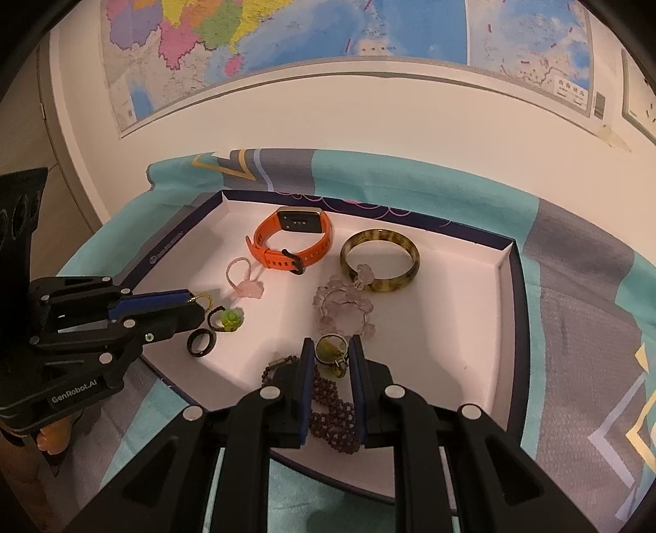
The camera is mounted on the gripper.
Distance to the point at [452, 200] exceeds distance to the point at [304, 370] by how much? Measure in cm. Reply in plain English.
I'd say 12.8 cm.

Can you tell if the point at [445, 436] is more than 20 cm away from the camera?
no

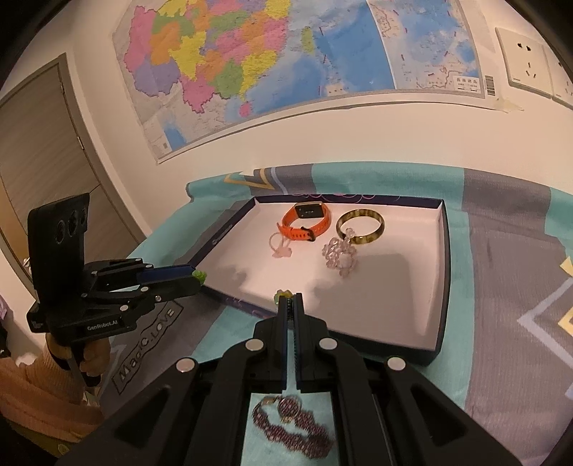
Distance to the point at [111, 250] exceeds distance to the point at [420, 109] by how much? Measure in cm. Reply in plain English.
I'd say 88.9 cm.

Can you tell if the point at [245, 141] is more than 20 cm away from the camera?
yes

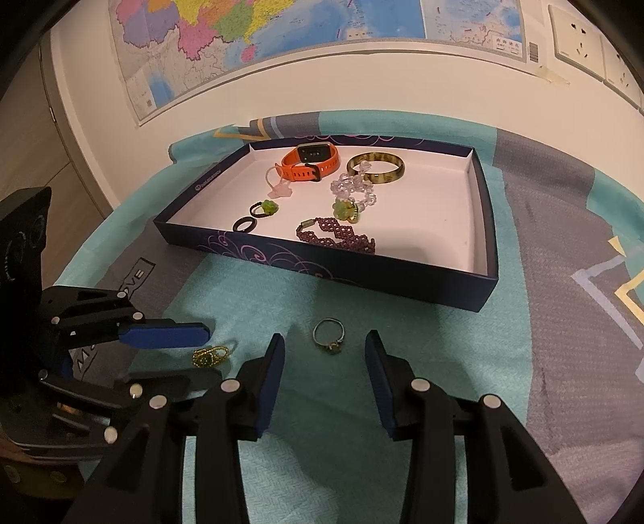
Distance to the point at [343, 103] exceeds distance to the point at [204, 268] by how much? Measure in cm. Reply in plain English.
I'd say 10.5 cm.

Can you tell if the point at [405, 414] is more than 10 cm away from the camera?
no

